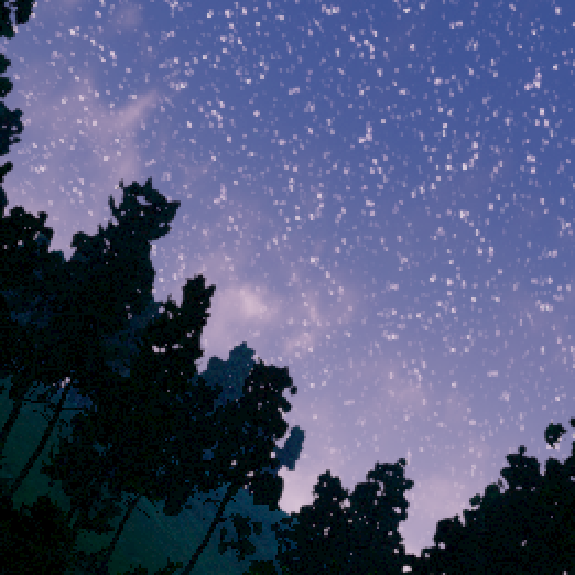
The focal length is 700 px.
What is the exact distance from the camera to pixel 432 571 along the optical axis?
2648 inches

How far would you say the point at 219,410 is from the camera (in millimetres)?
71652

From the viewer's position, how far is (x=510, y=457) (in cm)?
8074

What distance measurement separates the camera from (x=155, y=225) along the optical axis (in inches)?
3067

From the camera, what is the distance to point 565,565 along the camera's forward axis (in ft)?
228

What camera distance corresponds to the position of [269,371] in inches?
3029

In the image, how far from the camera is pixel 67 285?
74.2 metres

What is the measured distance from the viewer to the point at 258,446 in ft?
236
